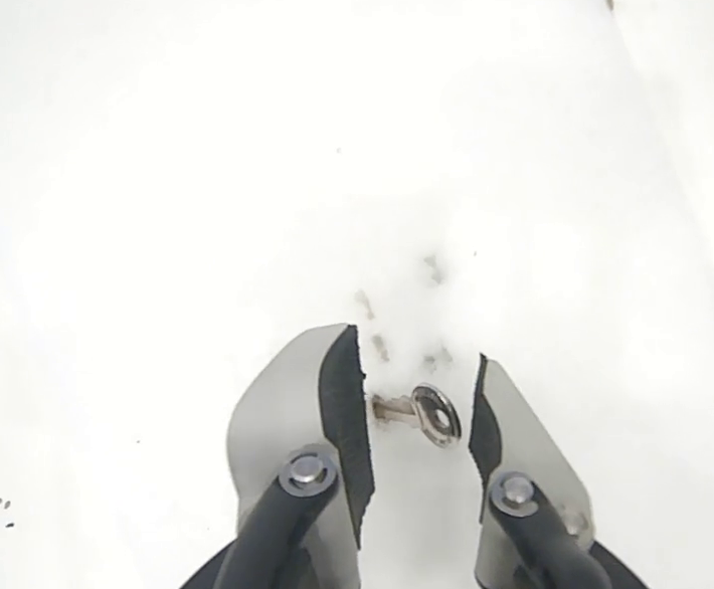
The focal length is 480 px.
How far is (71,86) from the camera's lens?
179mm

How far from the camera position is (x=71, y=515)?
0.173m

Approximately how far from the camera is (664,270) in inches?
5.52

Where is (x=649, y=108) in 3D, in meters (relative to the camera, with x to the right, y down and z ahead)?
(0.089, -0.058, 0.145)

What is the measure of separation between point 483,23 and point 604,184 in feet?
0.202

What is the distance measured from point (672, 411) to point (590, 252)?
57 mm

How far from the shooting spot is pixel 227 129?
0.168 m

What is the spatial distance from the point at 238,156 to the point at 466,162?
2.83 inches

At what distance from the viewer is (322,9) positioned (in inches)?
6.48

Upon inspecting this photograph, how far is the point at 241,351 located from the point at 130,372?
40 mm

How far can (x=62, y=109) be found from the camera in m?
0.179

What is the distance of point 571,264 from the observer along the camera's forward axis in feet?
0.478

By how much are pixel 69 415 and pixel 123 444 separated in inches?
0.86

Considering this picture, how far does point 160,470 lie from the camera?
16.8 cm

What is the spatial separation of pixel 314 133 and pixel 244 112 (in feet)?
0.076

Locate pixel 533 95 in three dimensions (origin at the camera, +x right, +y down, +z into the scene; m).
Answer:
(0.054, -0.061, 0.151)

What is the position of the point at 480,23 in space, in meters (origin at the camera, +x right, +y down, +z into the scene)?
(0.038, -0.082, 0.155)

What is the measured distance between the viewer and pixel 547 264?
147mm
